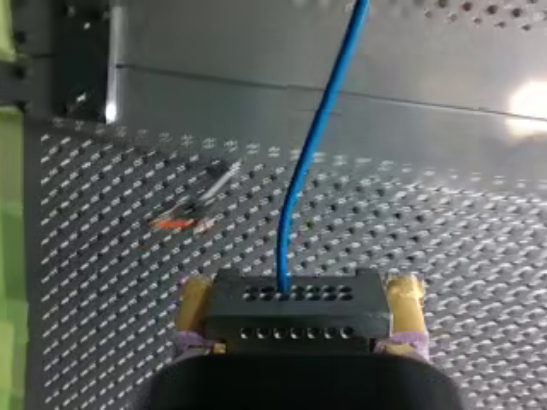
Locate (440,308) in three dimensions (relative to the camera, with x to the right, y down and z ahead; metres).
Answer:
(0.160, 0.099, 0.486)

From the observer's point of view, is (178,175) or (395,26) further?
(178,175)

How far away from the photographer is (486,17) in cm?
41.4

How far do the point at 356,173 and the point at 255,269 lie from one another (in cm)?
13.3

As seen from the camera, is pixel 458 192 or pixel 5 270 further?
pixel 5 270

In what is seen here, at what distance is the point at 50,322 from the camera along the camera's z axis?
53.6 cm

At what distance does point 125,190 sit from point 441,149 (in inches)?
11.44

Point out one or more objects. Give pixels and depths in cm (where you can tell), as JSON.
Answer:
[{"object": "black perforated connector", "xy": [299, 311], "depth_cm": 11.3}, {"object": "blue cable", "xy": [308, 163]}]

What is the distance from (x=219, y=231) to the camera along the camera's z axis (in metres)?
0.490

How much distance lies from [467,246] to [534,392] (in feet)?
0.561

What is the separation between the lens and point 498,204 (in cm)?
45.3

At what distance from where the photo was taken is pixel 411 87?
0.435 meters

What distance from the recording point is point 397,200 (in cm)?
46.2

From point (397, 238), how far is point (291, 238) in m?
0.099

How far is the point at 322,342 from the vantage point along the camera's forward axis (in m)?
0.114

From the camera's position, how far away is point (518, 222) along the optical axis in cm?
45.5

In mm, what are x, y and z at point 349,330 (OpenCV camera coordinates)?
(17, 28, 114)

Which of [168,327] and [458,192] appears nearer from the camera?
[458,192]
